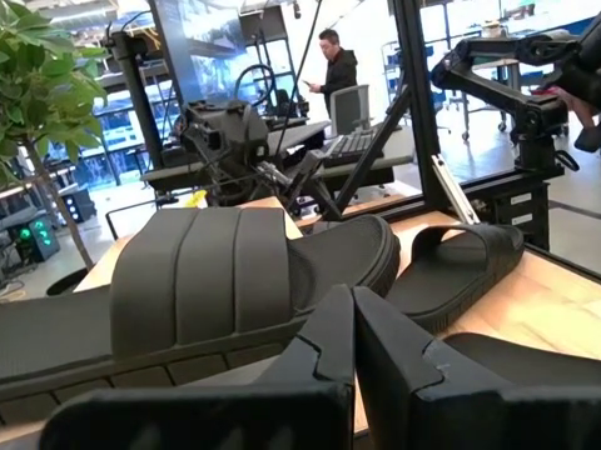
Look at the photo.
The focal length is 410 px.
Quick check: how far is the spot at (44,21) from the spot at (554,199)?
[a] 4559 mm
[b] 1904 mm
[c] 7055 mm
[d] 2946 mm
[d]
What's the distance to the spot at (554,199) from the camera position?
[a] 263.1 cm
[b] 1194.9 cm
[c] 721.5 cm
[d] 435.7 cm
[a]
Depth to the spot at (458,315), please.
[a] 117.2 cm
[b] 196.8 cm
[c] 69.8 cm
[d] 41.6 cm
[d]
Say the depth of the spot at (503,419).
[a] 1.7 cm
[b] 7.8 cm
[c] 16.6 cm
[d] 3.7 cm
[d]
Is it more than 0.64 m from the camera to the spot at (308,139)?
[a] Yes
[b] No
[a]
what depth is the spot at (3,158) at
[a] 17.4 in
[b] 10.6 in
[a]
